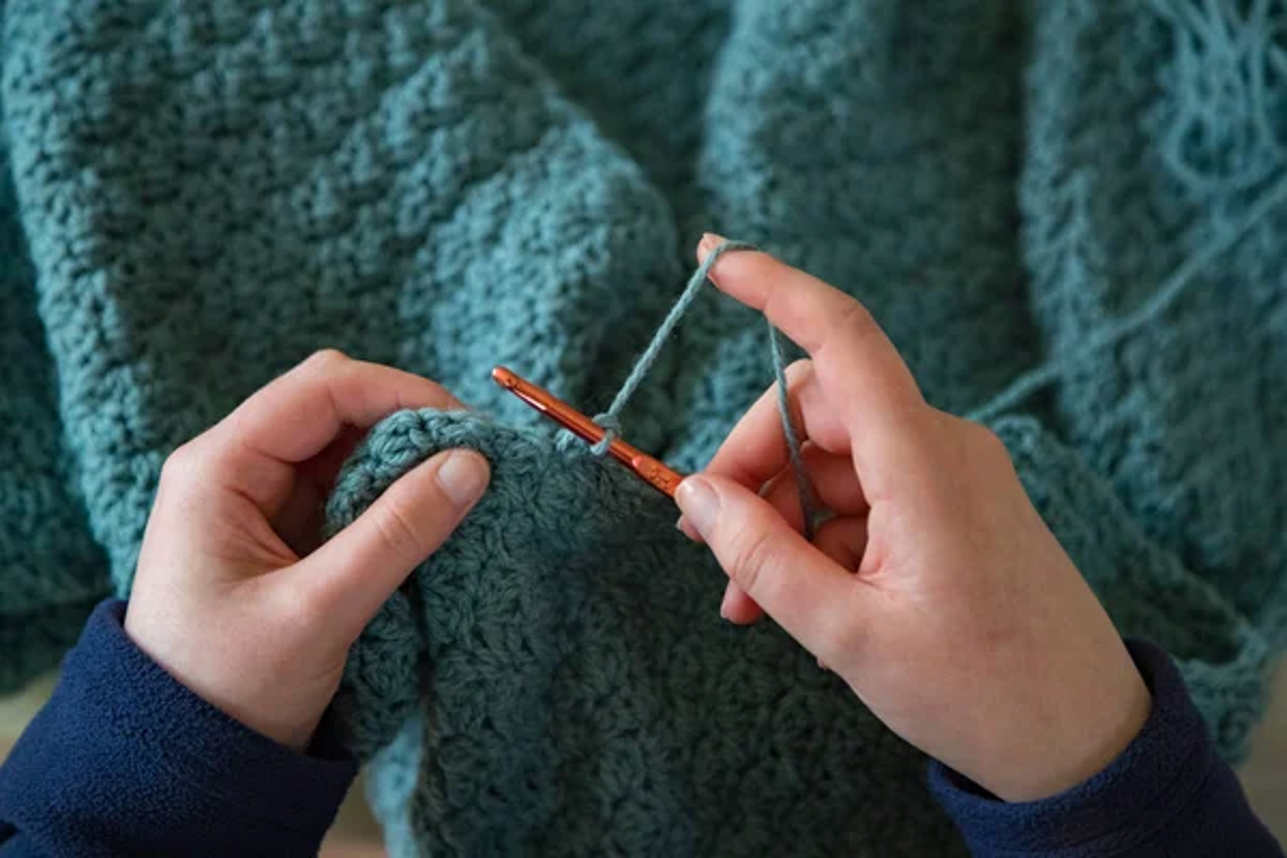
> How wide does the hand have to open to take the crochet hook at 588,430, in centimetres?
0.6 cm
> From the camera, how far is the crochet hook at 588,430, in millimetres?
526 mm
